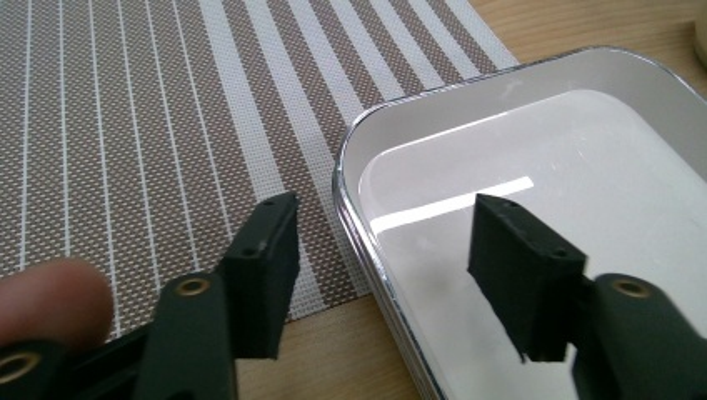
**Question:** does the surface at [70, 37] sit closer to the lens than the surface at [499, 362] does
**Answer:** no

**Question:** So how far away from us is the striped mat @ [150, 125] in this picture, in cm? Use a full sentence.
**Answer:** Along the camera's viewing axis, the striped mat @ [150, 125] is 14.6 cm out.

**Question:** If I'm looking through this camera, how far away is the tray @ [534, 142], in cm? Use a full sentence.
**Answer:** The tray @ [534, 142] lies at roughly 15.7 cm from the camera.

